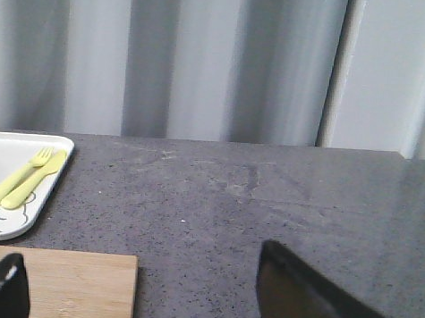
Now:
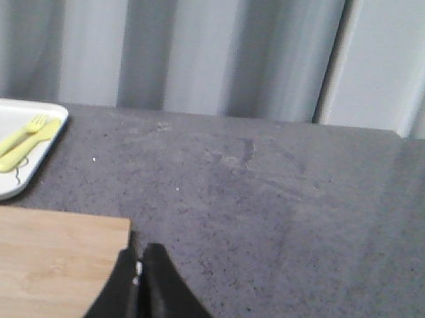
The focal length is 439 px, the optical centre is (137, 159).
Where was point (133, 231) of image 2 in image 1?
[140, 268]
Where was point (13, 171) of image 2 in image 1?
[21, 208]
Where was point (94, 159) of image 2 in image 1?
[100, 192]
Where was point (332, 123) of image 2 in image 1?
[335, 146]
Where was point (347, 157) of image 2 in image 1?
[352, 182]
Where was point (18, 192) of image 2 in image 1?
[26, 230]
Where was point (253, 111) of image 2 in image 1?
[256, 135]
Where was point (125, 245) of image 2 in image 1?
[133, 284]
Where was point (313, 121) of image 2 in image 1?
[316, 144]
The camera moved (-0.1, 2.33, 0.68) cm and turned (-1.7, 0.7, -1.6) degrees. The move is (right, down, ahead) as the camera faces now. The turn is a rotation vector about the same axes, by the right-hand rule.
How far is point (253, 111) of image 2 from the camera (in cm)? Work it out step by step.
Match in image 1: (256, 135)
Lens distortion: small
With the camera's turn undone = (256, 135) rotated by (1.7, -0.7, 1.6) degrees = (251, 125)
Shift in y = 125 - 111 = 14 px
Pixels from centre = 125 - 159 = -34 px
Depth = (focal length * move down - pixels from centre * move ahead) / shift = (439 * 2.33 - (-34) * 0.68) / 14 = (1022.87 - (-23.12)) / 14 = 1045.99 / 14 = 74.7 cm
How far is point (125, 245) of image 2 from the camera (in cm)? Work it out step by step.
Match in image 1: (133, 284)
Lens distortion: small
With the camera's turn undone = (133, 284) rotated by (1.7, -0.7, 1.6) degrees = (124, 270)
Shift in y = 270 - 245 = 25 px
Pixels from centre = 270 - 159 = 111 px
Depth = (focal length * move down - pixels from centre * move ahead) / shift = (439 * 2.33 - 111 * 0.68) / 25 = (1022.87 - 75.48) / 25 = 947.39 / 25 = 37.9 cm
